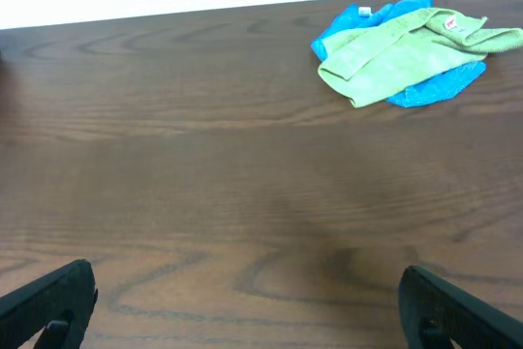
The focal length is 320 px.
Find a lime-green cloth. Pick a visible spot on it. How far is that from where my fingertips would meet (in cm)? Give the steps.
Where the fingertips would meet: at (243, 288), depth ≈ 9.5 cm
Lime-green cloth: at (392, 54), depth ≈ 46.5 cm
Forward = object depth - fingertip depth = 46.5 - 9.5 = 37.0 cm
Right of the fingertips ≈ 22.1 cm
Down from the fingertips ≈ -21.1 cm
Distance = √(forward² + right² + down²) = √(37.0² + 22.1² + (-21.1)²) = 48.0 cm
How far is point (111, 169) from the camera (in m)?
0.414
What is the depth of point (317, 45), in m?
0.504
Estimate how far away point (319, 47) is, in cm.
50.1
